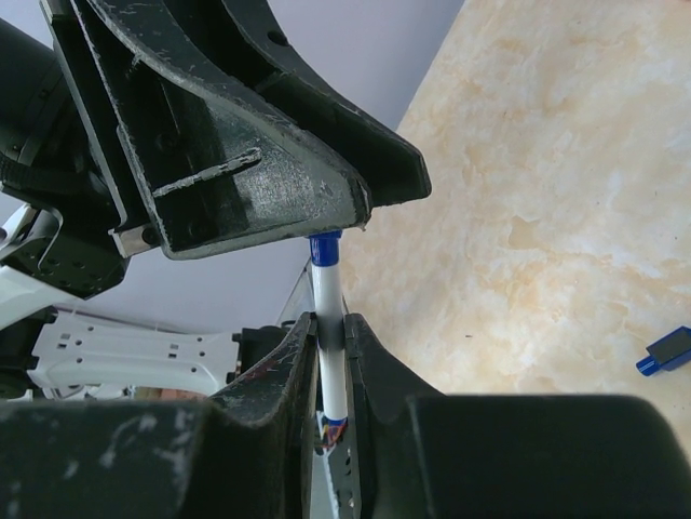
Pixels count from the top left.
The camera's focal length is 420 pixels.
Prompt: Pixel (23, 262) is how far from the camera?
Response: 0.261 m

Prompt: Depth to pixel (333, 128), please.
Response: 0.126 m

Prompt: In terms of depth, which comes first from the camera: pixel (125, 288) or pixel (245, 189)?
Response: pixel (245, 189)

